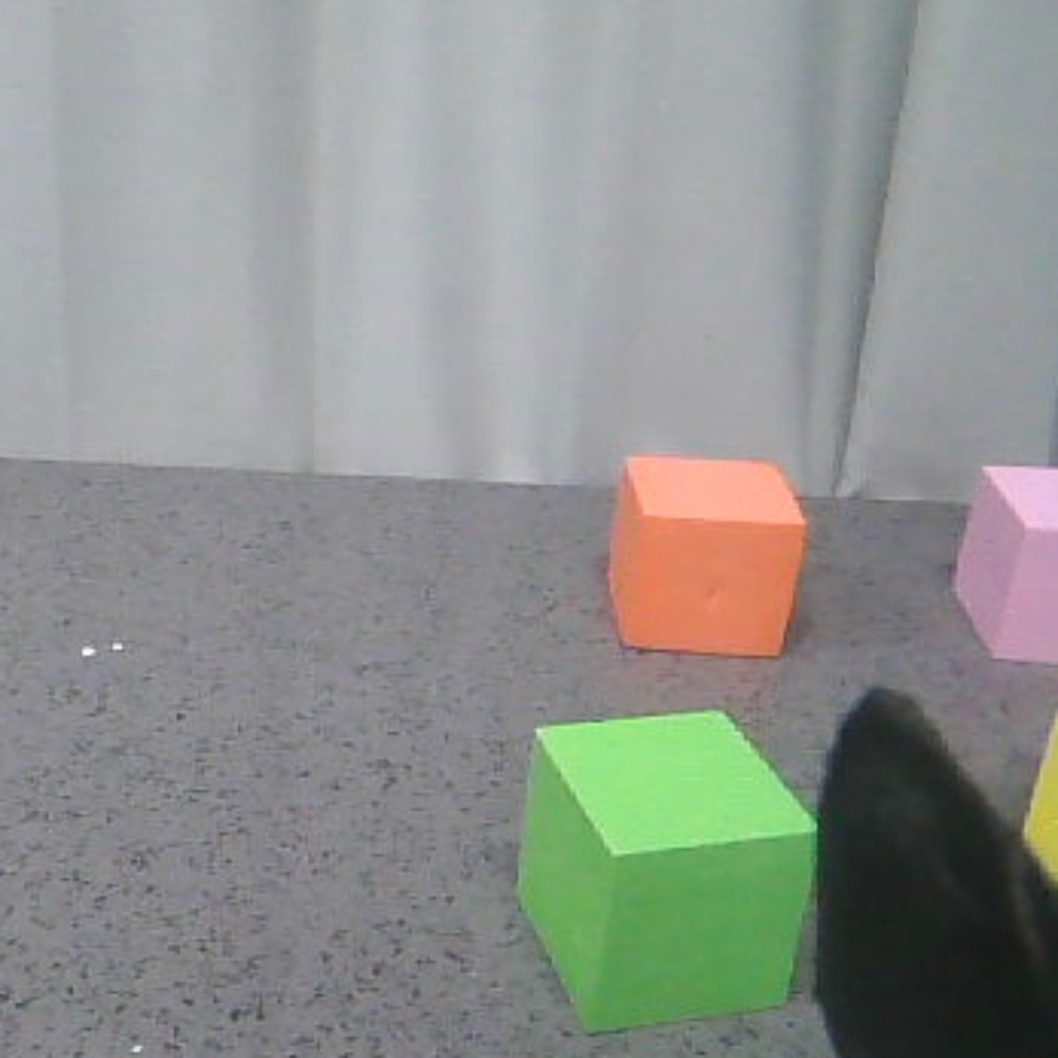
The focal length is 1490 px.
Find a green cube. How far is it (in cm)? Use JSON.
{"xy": [669, 849], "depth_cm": 39.1}
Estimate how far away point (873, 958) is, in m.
0.093
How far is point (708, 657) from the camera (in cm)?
59.9
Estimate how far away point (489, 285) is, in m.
0.711
